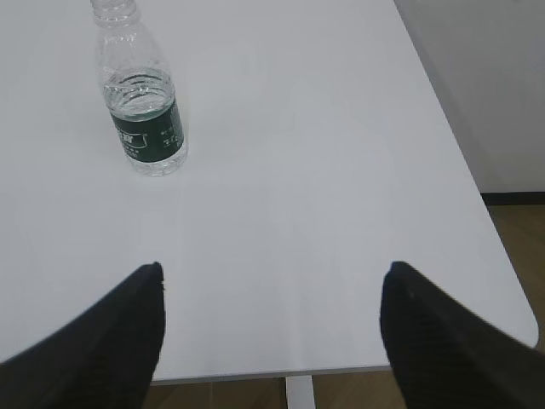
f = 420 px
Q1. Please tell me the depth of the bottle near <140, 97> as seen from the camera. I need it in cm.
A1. 32.5 centimetres

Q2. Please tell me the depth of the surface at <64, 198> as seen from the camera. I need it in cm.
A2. 37.3 centimetres

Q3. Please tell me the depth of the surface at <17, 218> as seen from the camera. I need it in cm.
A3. 35.9 centimetres

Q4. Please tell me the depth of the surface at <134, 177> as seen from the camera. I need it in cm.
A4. 39.0 centimetres

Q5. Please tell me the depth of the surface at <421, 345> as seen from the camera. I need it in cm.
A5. 9.6 centimetres

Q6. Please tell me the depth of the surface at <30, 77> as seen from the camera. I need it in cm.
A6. 44.7 centimetres

